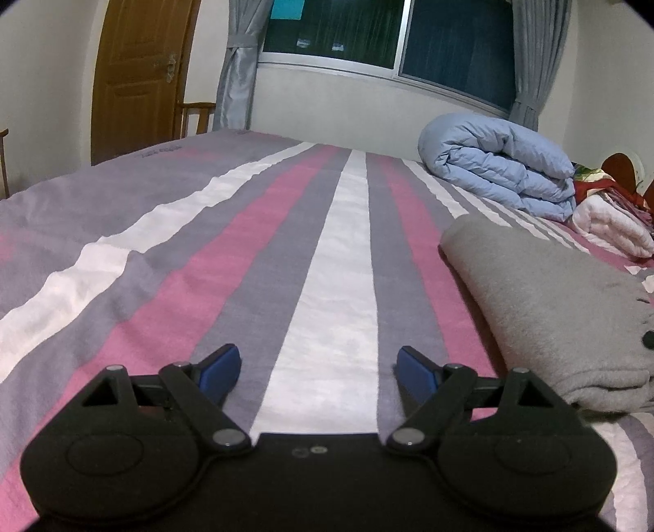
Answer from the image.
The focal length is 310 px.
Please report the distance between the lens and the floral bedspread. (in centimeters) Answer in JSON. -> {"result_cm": null}
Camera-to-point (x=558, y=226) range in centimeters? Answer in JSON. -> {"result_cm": 70.3}
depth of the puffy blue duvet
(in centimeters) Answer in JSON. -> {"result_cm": 74.7}
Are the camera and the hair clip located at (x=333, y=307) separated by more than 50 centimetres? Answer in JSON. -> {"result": null}
